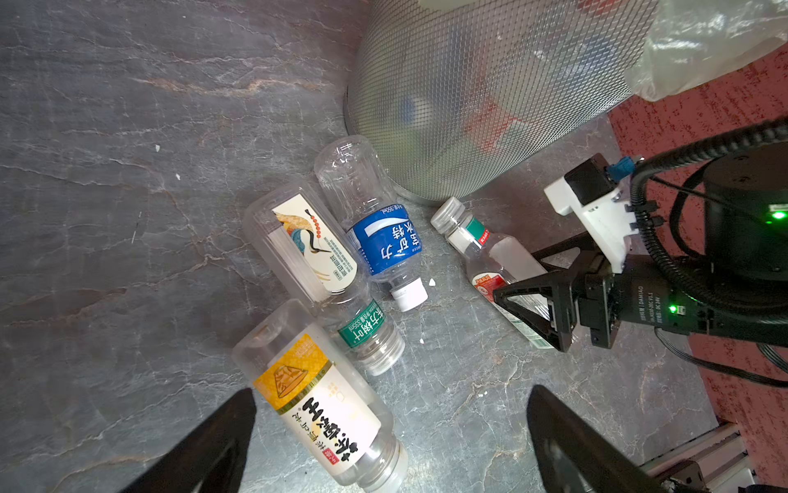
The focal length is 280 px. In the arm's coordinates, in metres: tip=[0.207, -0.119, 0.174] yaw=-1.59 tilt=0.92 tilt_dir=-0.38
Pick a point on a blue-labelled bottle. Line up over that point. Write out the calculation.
Blue-labelled bottle: pixel (367, 211)
Where the gripper would land: (318, 382)
Error right in the picture ≈ 0.033 m
Error up in the picture ≈ 0.132 m
Picture right, in the arm's axes = (cos(yaw), sin(yaw)) = (cos(-1.59), sin(-1.59)) = (-0.019, -1.000)
Picture up, in the arm's axes = (-sin(yaw), cos(yaw)) = (1.000, -0.019)
Move = error right * picture right + error up * picture up = 0.033 * (-0.019, -1.000) + 0.132 * (1.000, -0.019) = (0.131, -0.036) m
Target = tip + move = (0.207, -0.119) + (0.131, -0.036) = (0.338, -0.155) m
Distance to move = sqrt(0.131^2 + (-0.036)^2) = 0.136 m
Lined up already (within 0.02 m)? 0.136 >= 0.02, so no
